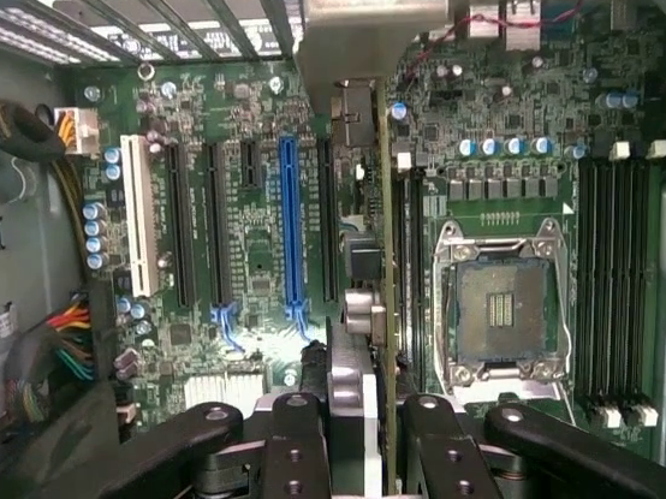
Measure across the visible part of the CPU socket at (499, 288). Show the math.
Real span ≈ 8.1 cm
Edge pixels: (497, 238), (503, 379)
Apparent span = √((503 - 497)² + (379 - 238)²) = 141 px
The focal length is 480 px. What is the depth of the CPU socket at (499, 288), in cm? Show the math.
Depth = focal length · real span / apparent span = 480 · 8.1 / 141 = 27.6 cm
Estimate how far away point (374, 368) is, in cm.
12.1
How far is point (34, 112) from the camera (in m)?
0.23
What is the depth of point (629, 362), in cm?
26.8
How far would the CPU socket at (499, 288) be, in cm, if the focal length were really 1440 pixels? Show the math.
Depth = focal length · real span / apparent span = 1440 · 8.1 / 141 = 82.7 cm
